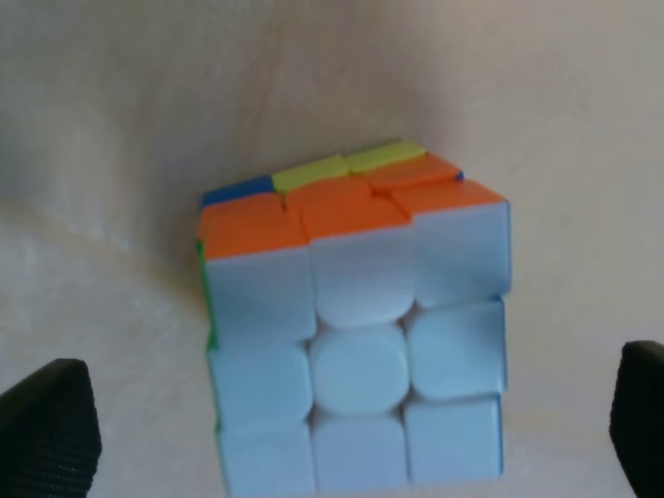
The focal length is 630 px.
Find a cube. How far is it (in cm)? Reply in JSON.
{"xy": [358, 343], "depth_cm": 11.0}
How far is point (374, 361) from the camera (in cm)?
11.1
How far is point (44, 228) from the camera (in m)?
0.161
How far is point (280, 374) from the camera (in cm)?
11.1
